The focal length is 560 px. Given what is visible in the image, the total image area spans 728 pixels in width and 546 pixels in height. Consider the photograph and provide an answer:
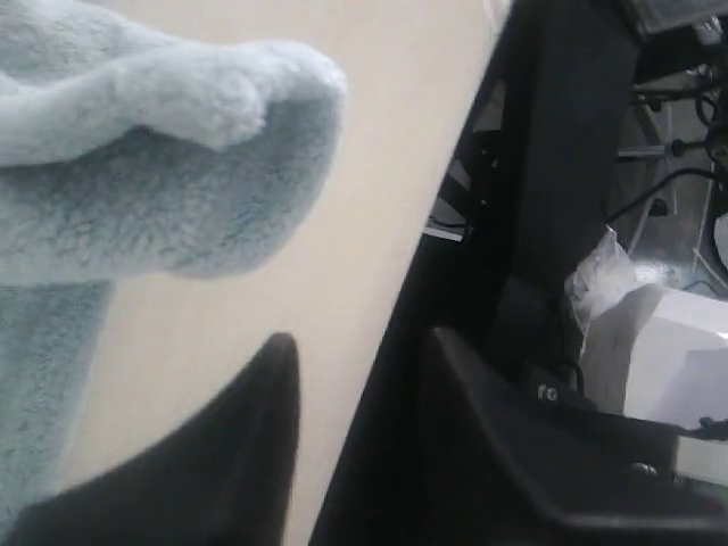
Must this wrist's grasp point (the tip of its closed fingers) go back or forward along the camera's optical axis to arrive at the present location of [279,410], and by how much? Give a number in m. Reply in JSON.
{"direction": "back", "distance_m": 0.033}

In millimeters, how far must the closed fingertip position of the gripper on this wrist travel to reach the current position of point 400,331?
138

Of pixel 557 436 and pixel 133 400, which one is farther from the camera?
pixel 133 400

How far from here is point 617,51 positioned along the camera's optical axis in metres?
0.336

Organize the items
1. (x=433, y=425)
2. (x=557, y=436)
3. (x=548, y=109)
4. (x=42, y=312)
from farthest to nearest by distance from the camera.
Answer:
(x=548, y=109) > (x=42, y=312) > (x=433, y=425) > (x=557, y=436)

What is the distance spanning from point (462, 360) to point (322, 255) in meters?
0.130

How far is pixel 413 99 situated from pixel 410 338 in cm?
11.1

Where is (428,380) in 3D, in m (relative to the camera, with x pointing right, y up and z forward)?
(0.013, -0.025, 0.107)

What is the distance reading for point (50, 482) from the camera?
161 mm

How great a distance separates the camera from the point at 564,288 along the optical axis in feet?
1.236

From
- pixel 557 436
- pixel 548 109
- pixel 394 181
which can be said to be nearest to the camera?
pixel 557 436

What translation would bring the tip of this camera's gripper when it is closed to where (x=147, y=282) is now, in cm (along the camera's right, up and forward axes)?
(-7.1, 2.1, 6.1)

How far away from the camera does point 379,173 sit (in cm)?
24.5

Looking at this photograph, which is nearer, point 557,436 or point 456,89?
point 557,436

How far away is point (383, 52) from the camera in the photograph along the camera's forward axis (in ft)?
0.816

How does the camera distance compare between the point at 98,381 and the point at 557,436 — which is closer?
the point at 557,436

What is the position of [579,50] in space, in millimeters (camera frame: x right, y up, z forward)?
(122, 110, 316)

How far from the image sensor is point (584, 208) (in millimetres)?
359

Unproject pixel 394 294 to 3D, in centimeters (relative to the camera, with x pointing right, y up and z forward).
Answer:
(1.4, -2.1, 24.8)

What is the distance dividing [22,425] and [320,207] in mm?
122

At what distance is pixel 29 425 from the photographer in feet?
0.511

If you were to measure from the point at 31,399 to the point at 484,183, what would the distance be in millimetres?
222

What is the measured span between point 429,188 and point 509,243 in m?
0.075

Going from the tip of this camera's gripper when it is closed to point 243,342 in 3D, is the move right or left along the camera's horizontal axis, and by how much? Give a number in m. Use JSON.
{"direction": "left", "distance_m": 0.044}

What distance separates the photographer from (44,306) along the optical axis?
0.156 metres

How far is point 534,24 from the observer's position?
0.998 ft

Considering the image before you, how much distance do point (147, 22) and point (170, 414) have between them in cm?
12.8
